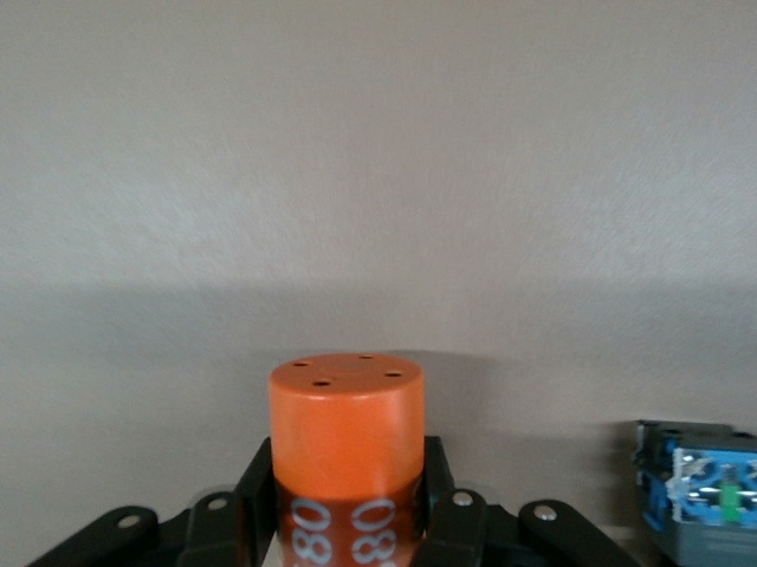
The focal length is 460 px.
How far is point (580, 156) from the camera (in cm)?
16.7
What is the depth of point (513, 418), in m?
0.17
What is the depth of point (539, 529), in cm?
10.1
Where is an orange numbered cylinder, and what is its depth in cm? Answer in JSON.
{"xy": [345, 410], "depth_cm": 11.4}
